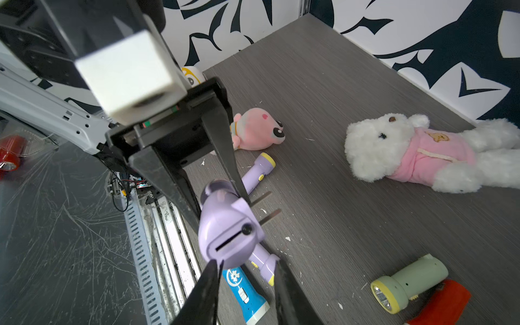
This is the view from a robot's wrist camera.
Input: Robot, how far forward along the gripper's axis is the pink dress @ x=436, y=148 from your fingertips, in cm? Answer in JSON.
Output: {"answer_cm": 24.0}
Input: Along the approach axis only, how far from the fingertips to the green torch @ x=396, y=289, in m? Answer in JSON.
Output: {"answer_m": 0.116}
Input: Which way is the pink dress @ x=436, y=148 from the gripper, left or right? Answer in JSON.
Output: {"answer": "right"}
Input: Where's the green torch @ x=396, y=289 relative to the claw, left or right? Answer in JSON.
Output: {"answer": "right"}
